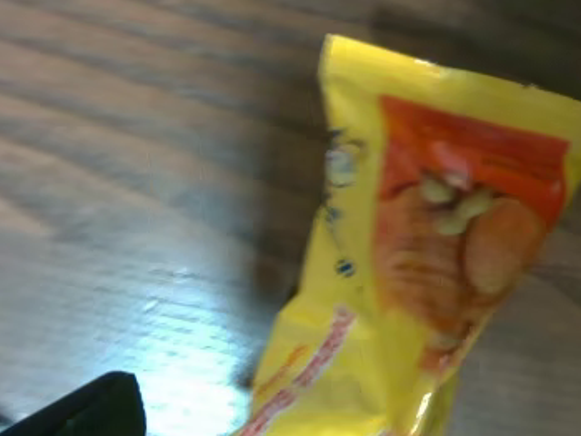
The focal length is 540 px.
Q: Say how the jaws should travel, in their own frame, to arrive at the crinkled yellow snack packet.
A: Right 2.0 centimeters / up 3.8 centimeters / forward 2.8 centimeters
